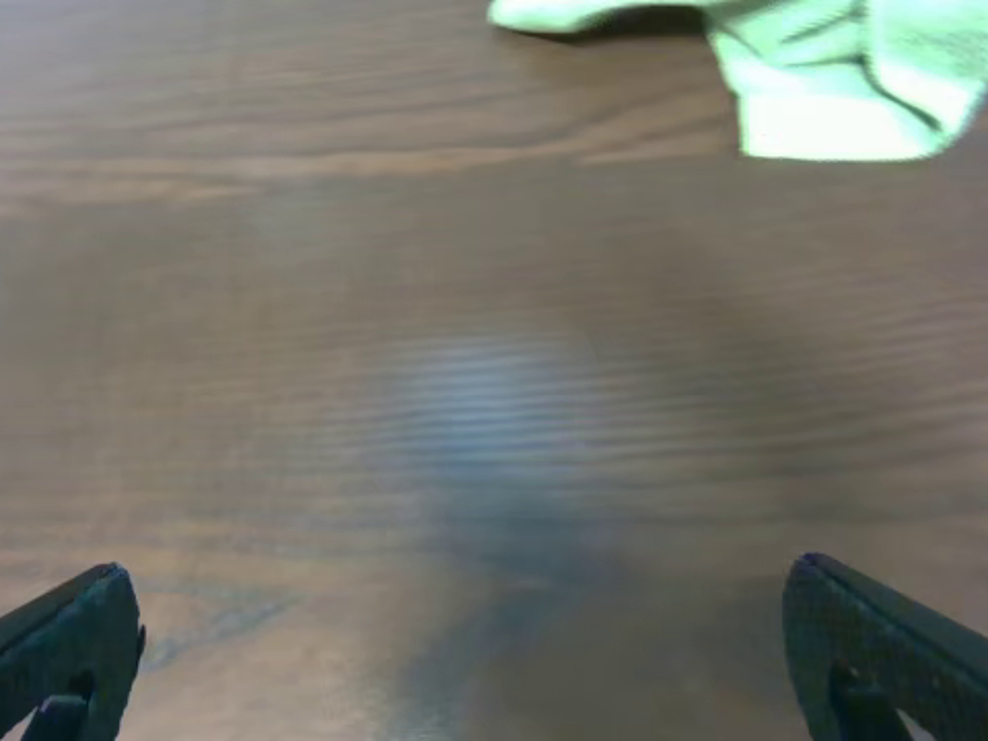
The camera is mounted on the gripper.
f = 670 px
Along the gripper's pointing direction, how far is the fingertip plane from the green cloth at pixel column 861, row 75? Report lengths in mm. Return JSON.
Answer:
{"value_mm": 241}
How should I move, left or right, to get my gripper in line with the green cloth at pixel column 861, row 75? Return JSON.
Answer:
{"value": "right"}
